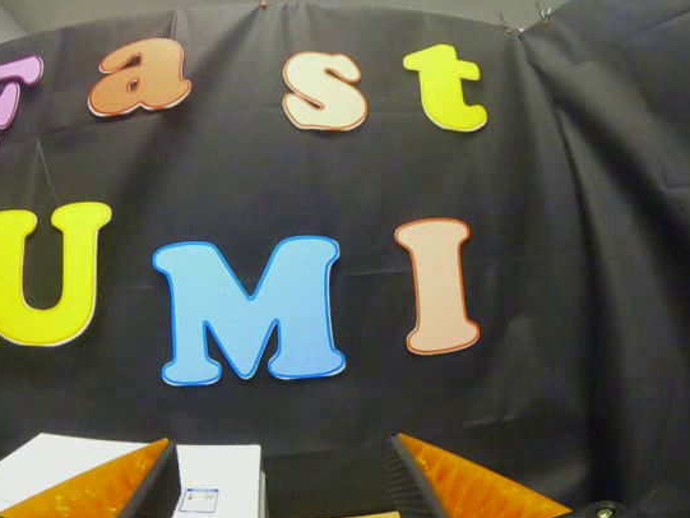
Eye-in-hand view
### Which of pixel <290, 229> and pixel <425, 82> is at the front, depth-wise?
Pixel <290, 229>.

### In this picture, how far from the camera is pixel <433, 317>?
78.6 centimeters.

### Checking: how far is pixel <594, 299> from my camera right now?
79.4 centimeters.

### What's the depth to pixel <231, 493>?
42.8 centimeters.

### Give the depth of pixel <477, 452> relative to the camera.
74.6 centimeters.

